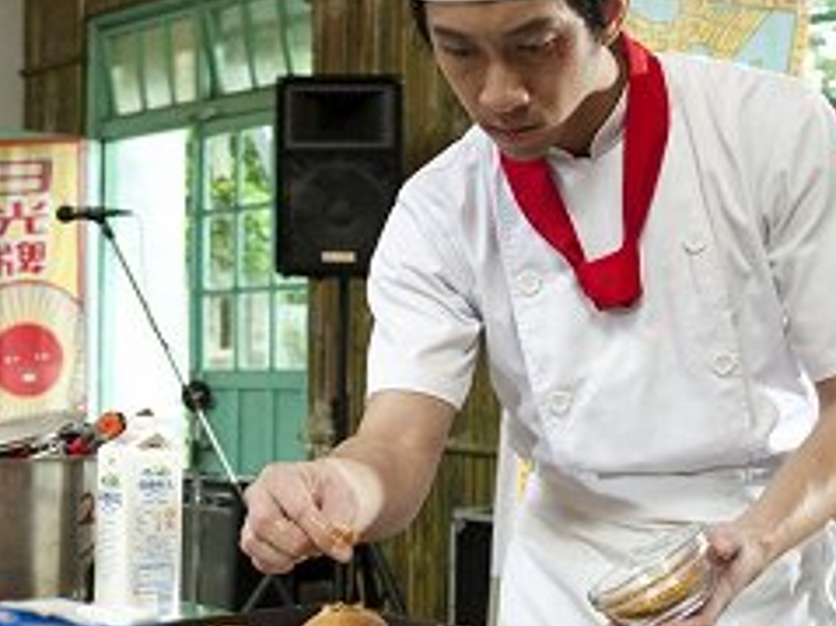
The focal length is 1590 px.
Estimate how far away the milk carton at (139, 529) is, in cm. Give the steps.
Endpoints: (141, 413), (136, 609)
Real size: about 21.0 cm
Size in pixels = sqrt((141 - 136)^2 + (609 - 413)^2) = 196 px
Distance = focal length * real size / size in pixels = 1590 * 21.0 / 196 = 170.4 cm
